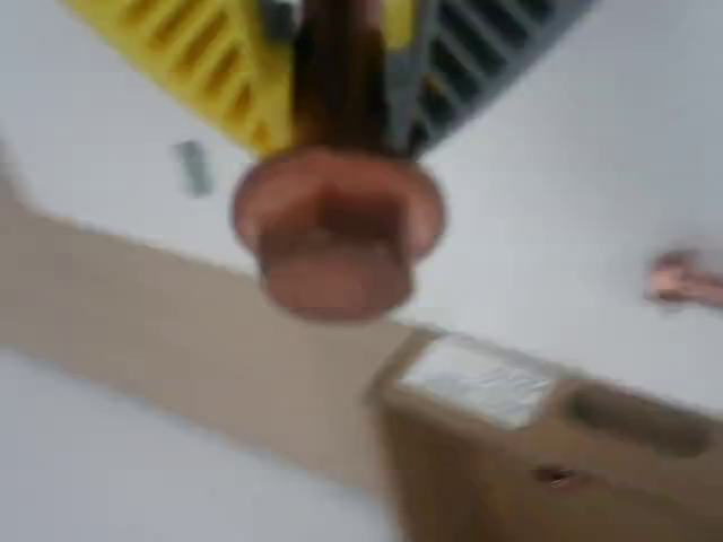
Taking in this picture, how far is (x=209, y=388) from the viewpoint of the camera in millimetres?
313

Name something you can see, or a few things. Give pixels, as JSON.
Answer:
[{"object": "bolt", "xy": [336, 232]}]
